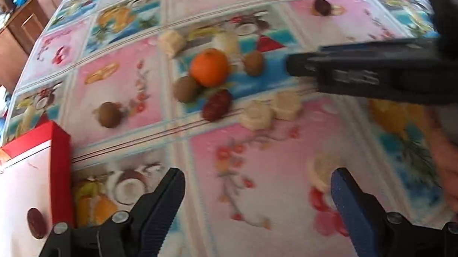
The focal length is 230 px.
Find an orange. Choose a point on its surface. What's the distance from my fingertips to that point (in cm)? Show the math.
Where the fingertips would meet: pixel (256, 172), depth ≈ 13.1 cm
Orange: pixel (208, 68), depth ≈ 18.1 cm
Ahead = object depth - fingertip depth = 18.1 - 13.1 = 5.0 cm
Right of the fingertips ≈ -3.9 cm
Down from the fingertips ≈ -7.1 cm
Total distance = √(ahead² + right² + down²) = √(5.0² + (-3.9)² + (-7.1)²) = 9.5 cm
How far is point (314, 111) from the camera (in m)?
0.18
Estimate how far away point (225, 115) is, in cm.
18.4
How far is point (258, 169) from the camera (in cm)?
15.9
